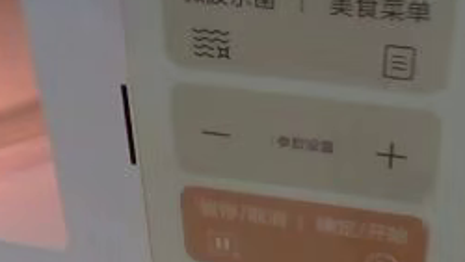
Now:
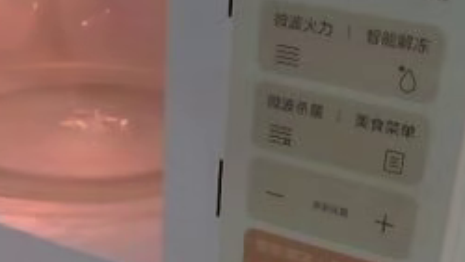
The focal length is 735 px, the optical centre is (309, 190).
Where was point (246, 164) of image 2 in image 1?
[165, 95]
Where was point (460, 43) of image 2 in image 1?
out of view
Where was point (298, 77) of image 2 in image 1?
out of view
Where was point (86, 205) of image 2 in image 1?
out of view
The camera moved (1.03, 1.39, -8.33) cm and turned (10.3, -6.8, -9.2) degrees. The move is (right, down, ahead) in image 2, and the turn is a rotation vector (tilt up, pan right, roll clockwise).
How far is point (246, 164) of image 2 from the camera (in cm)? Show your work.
Match in image 1: (165, 95)
Lens distortion: small
Corrected for the turn = (165, 95) rotated by (-10.3, 6.8, 9.2) degrees = (261, 213)
Shift in y = 213 - 164 = 49 px
Pixels from centre = 213 - 190 = 23 px
Depth = (focal length * move down - pixels from centre * move ahead) / shift = (735 * 1.39 - 23 * (-8.33)) / 49 = (1021.65 - (-191.59)) / 49 = 1213.24 / 49 = 24.8 cm
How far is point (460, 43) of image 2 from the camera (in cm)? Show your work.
Match in image 1: out of view, so can't triangulate
Depth by eye: about 20.6 cm
